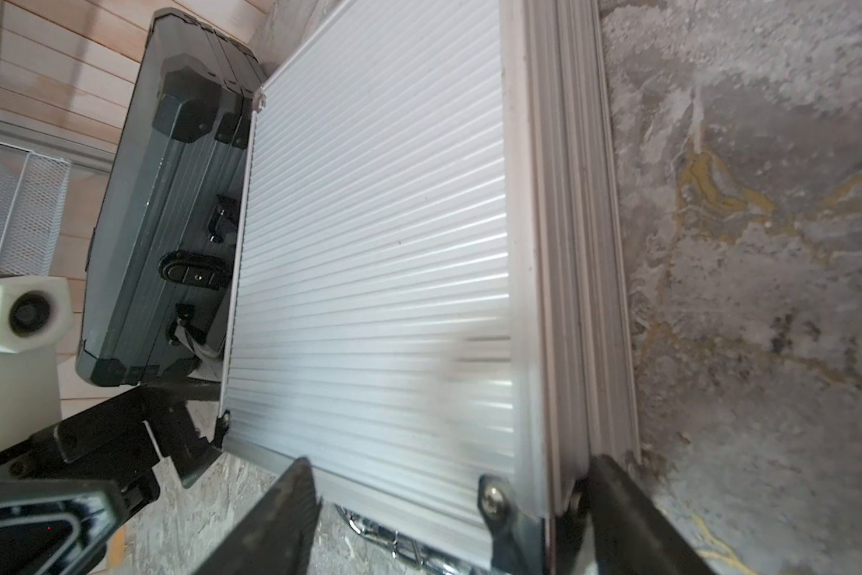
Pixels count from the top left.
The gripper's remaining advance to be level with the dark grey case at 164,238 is 24.8 cm.
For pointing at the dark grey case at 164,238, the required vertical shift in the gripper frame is down.
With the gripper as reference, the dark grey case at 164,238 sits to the left.
